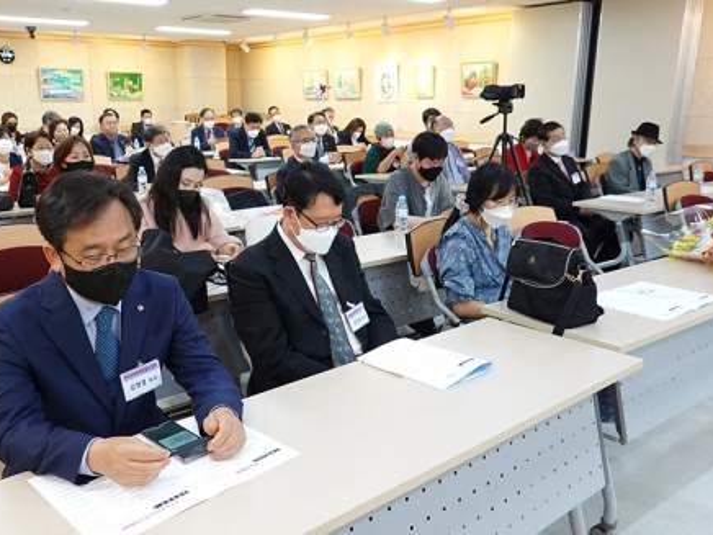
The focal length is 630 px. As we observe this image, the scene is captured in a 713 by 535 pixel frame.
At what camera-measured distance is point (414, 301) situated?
365 cm

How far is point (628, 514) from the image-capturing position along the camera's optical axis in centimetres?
255

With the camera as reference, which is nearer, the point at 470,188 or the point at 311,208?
the point at 311,208

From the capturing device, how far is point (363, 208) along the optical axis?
448 centimetres

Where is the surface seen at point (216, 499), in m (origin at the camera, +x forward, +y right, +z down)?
(1.27, -0.28, 0.47)

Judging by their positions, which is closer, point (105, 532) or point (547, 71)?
point (105, 532)

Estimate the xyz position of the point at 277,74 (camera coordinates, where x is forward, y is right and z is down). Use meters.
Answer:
(15.72, -1.99, -4.82)

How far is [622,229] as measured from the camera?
5.03 m

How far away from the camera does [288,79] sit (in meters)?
15.4

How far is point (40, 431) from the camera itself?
4.49 feet

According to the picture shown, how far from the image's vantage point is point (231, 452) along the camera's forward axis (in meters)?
1.42

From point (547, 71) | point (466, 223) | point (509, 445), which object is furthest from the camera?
point (547, 71)

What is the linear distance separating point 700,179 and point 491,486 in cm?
606

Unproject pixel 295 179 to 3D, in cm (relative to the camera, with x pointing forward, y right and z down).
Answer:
(228, -22, -32)

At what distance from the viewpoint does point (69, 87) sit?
14359 millimetres

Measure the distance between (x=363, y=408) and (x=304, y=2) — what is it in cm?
833

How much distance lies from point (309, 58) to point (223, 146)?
4998mm

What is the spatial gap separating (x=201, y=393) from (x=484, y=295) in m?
1.66

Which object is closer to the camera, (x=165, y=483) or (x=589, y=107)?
(x=165, y=483)

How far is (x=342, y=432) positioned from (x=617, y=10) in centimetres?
902

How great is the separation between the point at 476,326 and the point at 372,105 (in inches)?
462

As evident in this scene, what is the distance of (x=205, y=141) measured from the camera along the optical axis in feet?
36.6

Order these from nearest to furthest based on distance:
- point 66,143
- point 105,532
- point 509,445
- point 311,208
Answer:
1. point 105,532
2. point 509,445
3. point 311,208
4. point 66,143
